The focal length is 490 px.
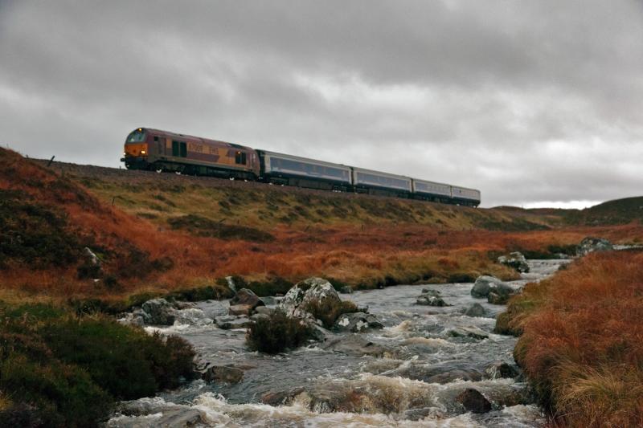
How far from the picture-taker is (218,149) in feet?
200

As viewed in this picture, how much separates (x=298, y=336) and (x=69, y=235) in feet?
48.6

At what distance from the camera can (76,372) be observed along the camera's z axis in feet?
26.8

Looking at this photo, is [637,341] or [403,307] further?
[403,307]

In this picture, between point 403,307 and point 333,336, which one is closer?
point 333,336

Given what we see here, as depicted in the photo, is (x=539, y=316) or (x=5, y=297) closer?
(x=539, y=316)

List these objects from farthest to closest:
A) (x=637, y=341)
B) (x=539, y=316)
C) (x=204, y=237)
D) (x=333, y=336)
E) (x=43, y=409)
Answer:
(x=204, y=237) → (x=333, y=336) → (x=539, y=316) → (x=637, y=341) → (x=43, y=409)

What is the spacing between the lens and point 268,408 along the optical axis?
8805mm

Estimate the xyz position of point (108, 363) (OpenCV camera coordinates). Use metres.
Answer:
(-3.96, 2.79, 9.15)

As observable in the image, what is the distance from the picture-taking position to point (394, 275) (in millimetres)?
29297

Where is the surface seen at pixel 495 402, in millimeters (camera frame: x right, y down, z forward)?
(3111, 3377, 8773)

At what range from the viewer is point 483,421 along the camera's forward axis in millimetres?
8047

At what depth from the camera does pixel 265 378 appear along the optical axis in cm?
1048

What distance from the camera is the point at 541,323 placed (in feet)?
34.3

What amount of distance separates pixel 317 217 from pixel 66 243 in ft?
150

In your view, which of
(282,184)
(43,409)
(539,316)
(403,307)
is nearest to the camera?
(43,409)

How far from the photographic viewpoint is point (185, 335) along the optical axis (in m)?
14.5

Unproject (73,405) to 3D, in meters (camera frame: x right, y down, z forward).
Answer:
(-3.70, 2.87, 7.33)

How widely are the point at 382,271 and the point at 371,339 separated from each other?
1567cm

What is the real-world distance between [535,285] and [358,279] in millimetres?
10293

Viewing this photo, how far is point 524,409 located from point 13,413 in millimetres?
7768

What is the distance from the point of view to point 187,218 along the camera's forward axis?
1812 inches

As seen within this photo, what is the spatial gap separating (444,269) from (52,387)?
27603mm
